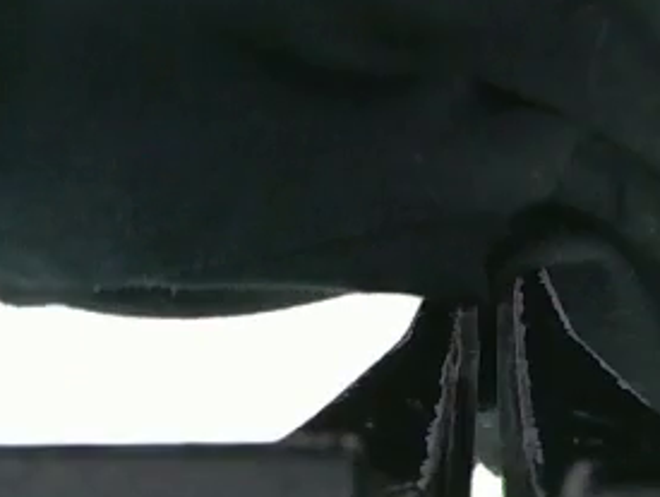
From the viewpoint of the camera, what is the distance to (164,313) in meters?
0.154

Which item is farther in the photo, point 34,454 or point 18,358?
point 18,358

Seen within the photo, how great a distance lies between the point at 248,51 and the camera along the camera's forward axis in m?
0.131

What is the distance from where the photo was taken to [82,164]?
0.136m

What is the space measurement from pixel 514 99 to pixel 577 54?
0.011 metres

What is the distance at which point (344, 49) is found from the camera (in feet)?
0.426

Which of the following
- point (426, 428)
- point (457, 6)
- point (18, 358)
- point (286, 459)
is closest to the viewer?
point (286, 459)

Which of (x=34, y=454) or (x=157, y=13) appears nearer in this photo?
(x=34, y=454)

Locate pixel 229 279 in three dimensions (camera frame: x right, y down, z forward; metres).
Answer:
(-0.014, 0.004, 0.144)

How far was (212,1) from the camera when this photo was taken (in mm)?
127

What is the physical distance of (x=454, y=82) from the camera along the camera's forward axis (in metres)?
0.131

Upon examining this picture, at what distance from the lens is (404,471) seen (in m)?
0.072

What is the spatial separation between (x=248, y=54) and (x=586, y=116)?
0.049m

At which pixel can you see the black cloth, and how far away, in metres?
(514, 63), 0.128 metres

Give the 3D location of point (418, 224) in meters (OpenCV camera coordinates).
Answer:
(0.013, -0.004, 0.139)

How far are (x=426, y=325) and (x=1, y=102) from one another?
0.213ft

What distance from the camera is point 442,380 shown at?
9.5 centimetres
